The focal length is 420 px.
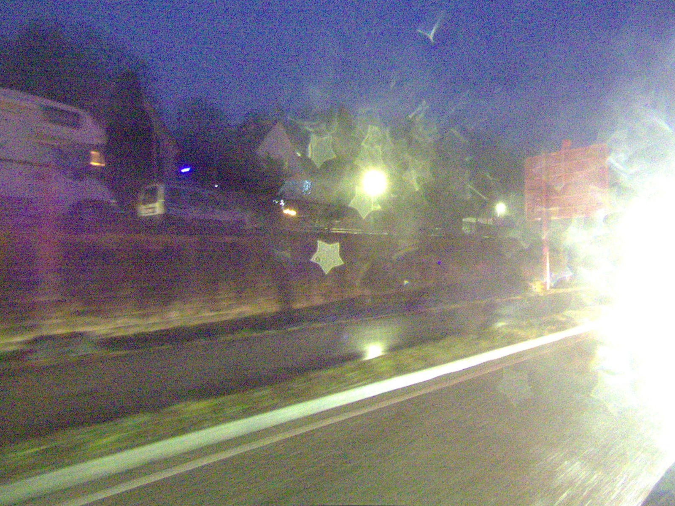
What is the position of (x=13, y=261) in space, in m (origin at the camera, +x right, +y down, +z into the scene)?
(-5.39, 0.13, 7.26)

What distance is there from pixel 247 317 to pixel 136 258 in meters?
3.26

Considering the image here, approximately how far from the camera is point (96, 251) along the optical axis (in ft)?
27.4

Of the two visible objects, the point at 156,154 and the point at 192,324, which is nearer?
the point at 192,324

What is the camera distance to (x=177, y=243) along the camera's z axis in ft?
32.3

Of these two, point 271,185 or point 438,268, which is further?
point 271,185

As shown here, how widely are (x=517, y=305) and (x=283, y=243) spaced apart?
682 centimetres

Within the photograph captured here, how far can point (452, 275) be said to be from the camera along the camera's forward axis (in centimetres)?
2406

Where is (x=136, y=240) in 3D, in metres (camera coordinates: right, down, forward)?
(-4.22, -0.26, 9.01)

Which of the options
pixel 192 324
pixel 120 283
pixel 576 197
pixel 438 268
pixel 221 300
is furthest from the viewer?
pixel 438 268

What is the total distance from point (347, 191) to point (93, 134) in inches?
1374

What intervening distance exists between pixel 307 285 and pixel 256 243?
7.94 feet

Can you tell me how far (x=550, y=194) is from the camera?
52.7 ft

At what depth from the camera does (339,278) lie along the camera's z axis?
14.9 meters

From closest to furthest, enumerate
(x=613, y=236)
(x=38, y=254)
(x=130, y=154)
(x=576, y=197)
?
(x=38, y=254), (x=576, y=197), (x=130, y=154), (x=613, y=236)

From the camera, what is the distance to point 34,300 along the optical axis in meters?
7.45

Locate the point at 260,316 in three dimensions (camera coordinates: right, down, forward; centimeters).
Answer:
(-207, 164, 1141)

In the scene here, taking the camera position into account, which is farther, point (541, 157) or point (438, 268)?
point (438, 268)

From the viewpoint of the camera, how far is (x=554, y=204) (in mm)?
15977

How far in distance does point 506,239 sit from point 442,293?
2045 cm

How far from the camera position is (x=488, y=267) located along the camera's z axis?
29.6m

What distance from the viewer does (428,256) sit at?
70.8ft

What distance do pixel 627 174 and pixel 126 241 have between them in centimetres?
7027
